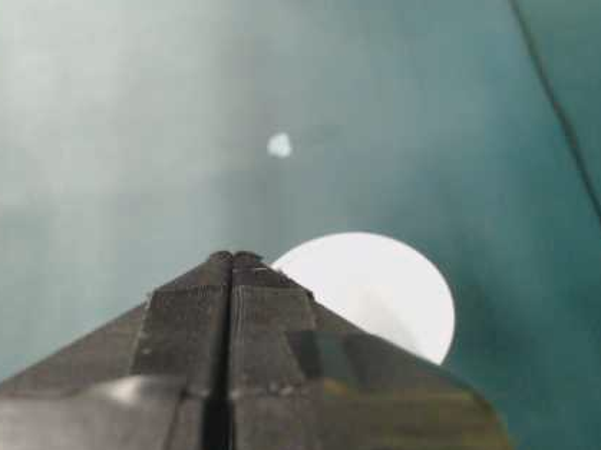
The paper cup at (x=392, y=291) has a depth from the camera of 0.359 metres.
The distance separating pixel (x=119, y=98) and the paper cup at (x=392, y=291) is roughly 0.257 metres.
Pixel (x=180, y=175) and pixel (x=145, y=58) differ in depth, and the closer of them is pixel (x=180, y=175).
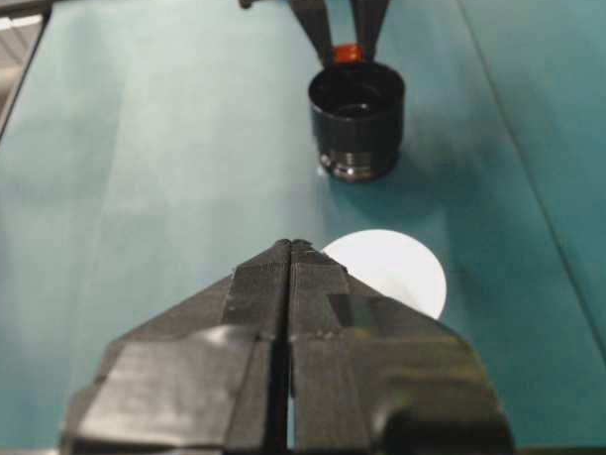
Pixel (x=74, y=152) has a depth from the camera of 0.566 metres.
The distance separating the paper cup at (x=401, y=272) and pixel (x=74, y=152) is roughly 0.348 metres.
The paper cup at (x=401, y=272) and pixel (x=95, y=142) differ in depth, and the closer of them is the paper cup at (x=401, y=272).
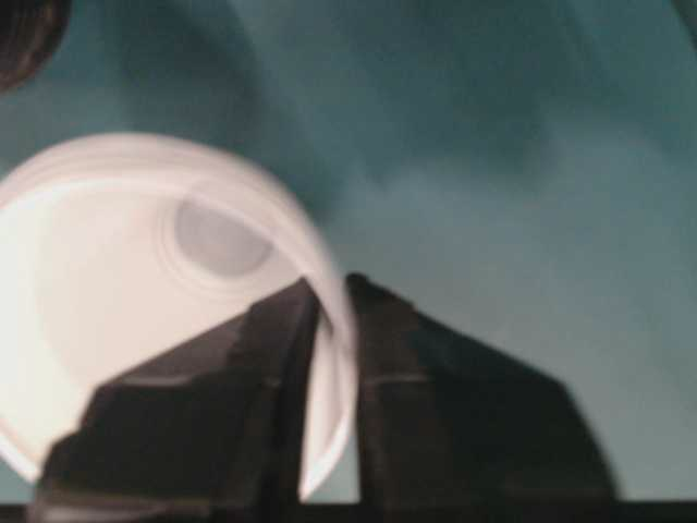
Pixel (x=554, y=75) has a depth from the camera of 0.178 metres.
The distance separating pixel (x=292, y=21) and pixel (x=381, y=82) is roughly 0.028 metres.
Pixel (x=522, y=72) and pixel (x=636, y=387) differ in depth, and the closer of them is pixel (x=522, y=72).
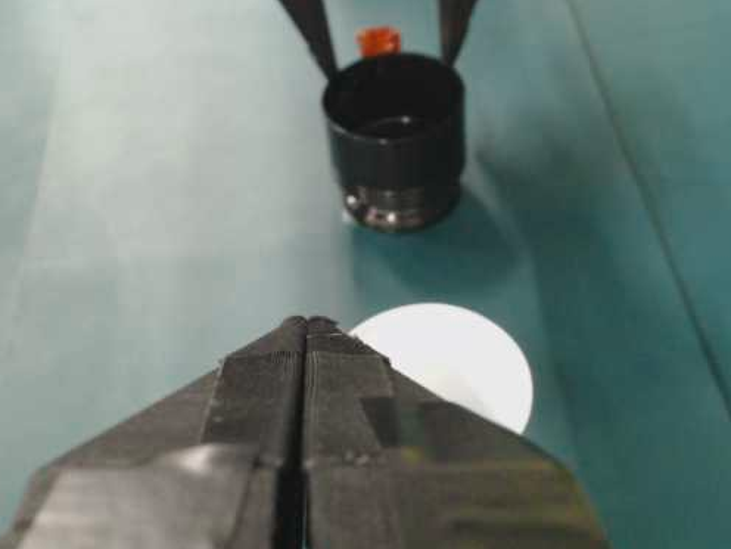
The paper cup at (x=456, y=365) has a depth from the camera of 0.364 metres.
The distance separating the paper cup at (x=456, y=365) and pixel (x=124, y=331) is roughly 0.184 metres.
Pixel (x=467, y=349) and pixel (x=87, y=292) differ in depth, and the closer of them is pixel (x=467, y=349).
